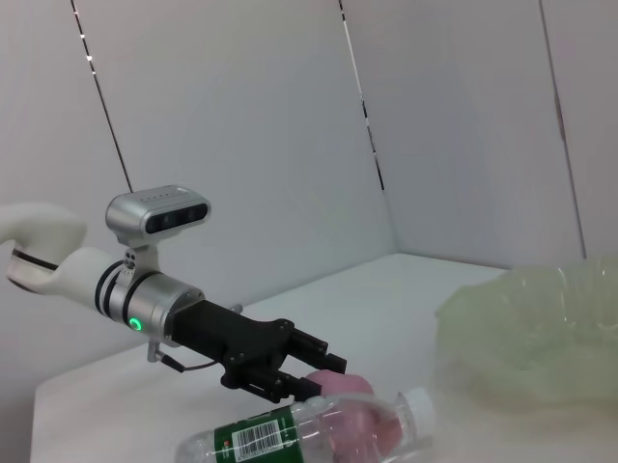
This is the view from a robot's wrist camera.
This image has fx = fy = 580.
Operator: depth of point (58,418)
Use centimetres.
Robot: Point (58,418) is at a depth of 67.1 cm.
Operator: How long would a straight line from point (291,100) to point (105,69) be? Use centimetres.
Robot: Straight-line distance, point (291,100) to point (105,69): 27.8 cm.
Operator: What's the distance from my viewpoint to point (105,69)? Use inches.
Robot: In this image, the depth of point (105,69) is roughly 33.0 in.
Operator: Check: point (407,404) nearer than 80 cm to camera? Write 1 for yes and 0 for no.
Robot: 1
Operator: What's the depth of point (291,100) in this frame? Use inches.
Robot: From the lens, point (291,100) is about 36.9 in away.
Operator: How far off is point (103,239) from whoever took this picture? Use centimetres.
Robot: The z-distance from the camera to point (103,239) is 86.1 cm.
